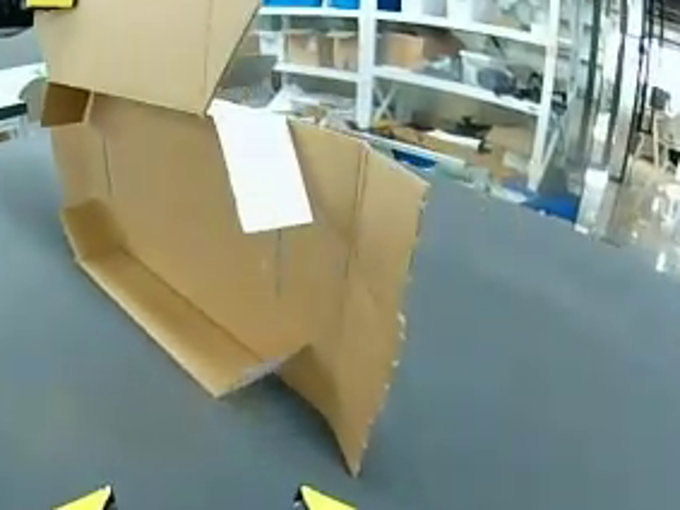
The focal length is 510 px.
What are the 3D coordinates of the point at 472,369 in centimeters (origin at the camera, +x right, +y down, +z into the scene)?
(8.1, 6.5, 29.3)

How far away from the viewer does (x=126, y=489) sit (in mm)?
181

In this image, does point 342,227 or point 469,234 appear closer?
point 342,227

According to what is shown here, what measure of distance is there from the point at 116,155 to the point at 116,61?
0.393 ft

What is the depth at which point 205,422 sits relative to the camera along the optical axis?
8.90 inches

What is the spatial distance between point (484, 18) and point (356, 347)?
9.190ft

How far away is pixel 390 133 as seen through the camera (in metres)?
2.972

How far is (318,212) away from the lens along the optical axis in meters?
0.207

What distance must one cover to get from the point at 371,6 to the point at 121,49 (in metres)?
3.003

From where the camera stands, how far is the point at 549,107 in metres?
2.356

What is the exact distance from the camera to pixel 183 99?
0.622 feet

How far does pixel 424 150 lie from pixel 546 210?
2.440 feet

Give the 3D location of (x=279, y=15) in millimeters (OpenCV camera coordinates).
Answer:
(-353, -1796, 3496)

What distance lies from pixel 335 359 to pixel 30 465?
14.7 cm

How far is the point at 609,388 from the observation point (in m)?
0.292

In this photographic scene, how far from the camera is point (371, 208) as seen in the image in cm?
18.2

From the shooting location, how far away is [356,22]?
312.5cm

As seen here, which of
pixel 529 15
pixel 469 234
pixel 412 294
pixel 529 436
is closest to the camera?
pixel 529 436

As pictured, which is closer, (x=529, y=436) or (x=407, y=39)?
(x=529, y=436)

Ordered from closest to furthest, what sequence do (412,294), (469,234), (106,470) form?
1. (106,470)
2. (412,294)
3. (469,234)

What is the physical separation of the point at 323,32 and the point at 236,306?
333.5 centimetres

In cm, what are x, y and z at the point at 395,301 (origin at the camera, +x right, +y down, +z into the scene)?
(1.9, 1.6, 17.5)

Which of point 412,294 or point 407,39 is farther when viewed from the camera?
point 407,39
